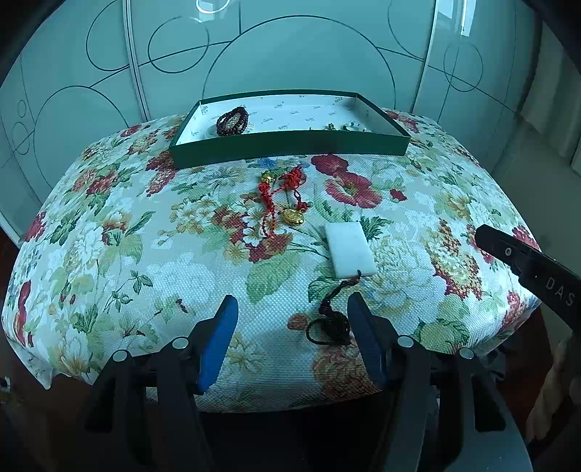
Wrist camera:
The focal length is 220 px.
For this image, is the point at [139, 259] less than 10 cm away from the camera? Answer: No.
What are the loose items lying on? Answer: They are lying on a table covered with a floral-patterned cloth.
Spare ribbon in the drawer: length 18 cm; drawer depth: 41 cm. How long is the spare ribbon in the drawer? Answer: 18 cm
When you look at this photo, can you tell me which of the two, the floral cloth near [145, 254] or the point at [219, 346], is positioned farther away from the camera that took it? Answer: The floral cloth near [145, 254].
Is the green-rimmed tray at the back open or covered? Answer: It is open, with its white inside showing.
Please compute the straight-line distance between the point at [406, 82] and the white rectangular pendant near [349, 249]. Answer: 55.7 cm.
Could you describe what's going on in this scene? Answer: A black gripper reaches over a table covered in a flowery cloth. A few small items lie on the cloth, including a red corded piece, a white rectangular object and a dark corded item. Behind them is a shallow tray with a dark green rim and a few small things inside.
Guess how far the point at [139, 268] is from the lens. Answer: 16.7 cm.
